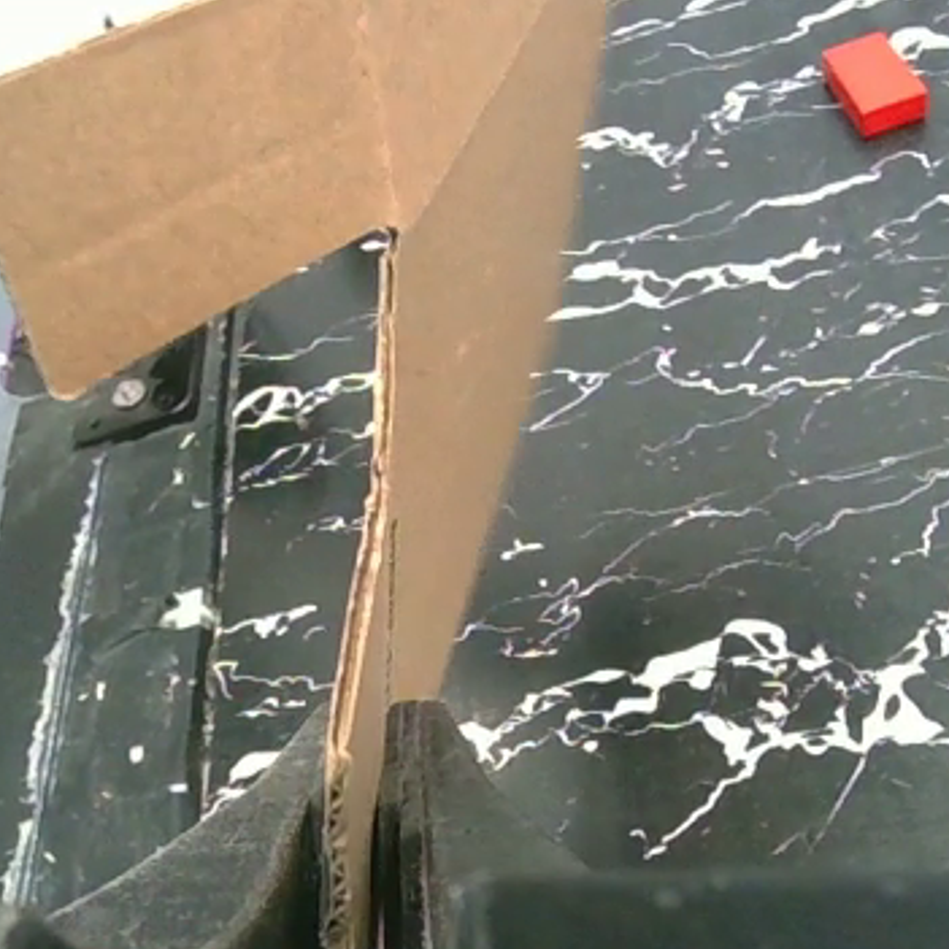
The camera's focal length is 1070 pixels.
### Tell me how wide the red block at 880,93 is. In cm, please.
about 3.4 cm

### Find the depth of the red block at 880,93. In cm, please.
about 47.8 cm

